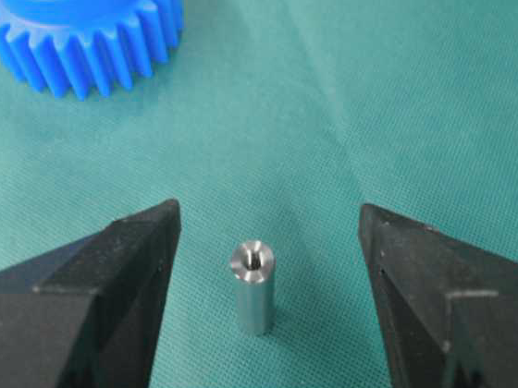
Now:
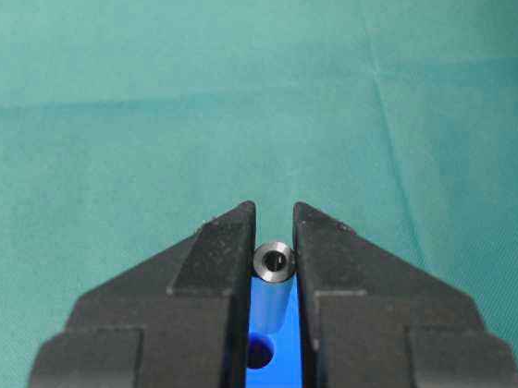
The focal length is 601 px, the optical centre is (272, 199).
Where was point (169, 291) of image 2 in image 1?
on the gripper
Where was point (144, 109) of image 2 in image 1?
out of view
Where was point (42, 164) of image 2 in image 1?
out of view
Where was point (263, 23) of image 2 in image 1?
out of view
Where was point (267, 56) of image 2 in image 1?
out of view
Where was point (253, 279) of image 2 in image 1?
moved
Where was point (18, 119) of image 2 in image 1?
out of view
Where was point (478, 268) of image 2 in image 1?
out of view
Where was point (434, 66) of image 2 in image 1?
out of view
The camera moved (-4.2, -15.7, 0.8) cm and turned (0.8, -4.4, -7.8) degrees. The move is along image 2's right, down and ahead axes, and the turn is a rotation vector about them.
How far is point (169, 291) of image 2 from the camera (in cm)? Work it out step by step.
Same point in image 1: it moves with the camera, so can't triangulate
Estimated depth ≈ 9.6 cm
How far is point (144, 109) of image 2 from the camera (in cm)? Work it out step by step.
Same point in image 1: out of view, so can't triangulate
Estimated depth ≈ 32.9 cm
